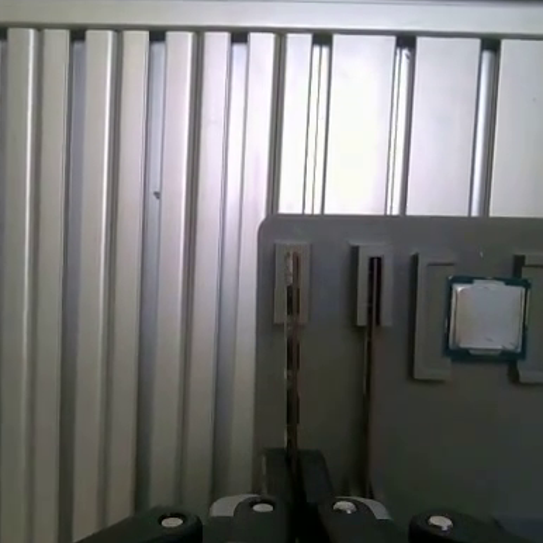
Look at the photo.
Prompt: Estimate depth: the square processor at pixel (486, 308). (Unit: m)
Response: ~0.247 metres.

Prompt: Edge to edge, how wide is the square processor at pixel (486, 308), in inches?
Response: ~1.4 inches.

